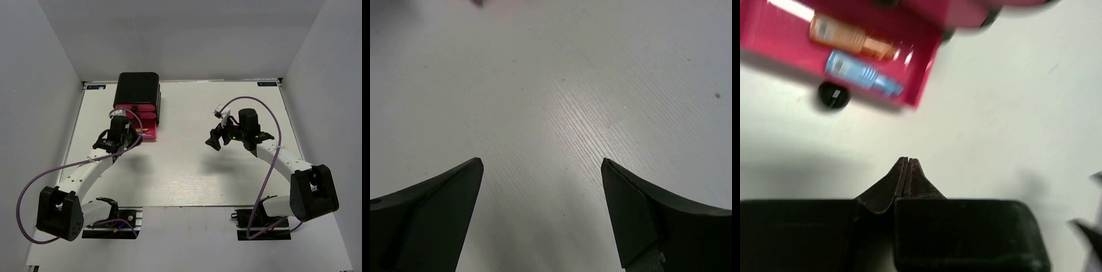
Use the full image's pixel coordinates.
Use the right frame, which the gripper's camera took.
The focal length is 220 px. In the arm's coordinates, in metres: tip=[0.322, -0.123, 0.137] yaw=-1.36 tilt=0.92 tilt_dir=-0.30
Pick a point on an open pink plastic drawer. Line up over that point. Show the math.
Open pink plastic drawer: at (774, 42)
Spot straight below the gripper: (855, 142)
Error right in the image ≈ -0.072 m
Error up in the image ≈ 0.097 m
Image right, in the arm's axes = (cos(yaw), sin(yaw)) = (cos(-1.36), sin(-1.36)) = (0.209, -0.978)
Image up, in the arm's axes = (-sin(yaw), cos(yaw)) = (0.978, 0.209)
Move = error right × image right + error up × image up = -0.072 × (0.209, -0.978) + 0.097 × (0.978, 0.209) = (0.080, 0.091) m
Target = tip + move = (0.322, -0.123) + (0.080, 0.091) = (0.402, -0.032) m
Length of the move = √(0.080² + 0.091²) = 0.121 m
Lined up already (within 0.02 m)? 0.121 ≥ 0.02, so no
